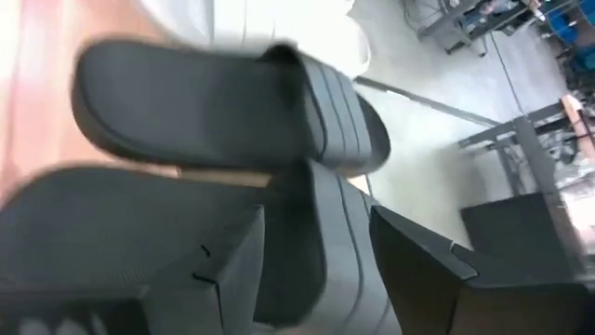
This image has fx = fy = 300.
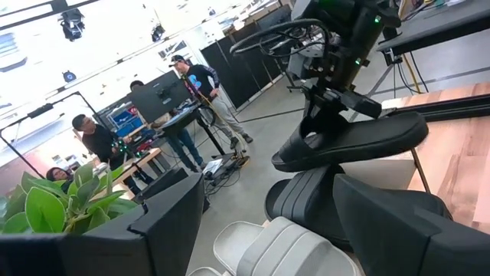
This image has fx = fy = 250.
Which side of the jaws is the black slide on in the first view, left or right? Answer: left
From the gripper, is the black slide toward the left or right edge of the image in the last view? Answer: right
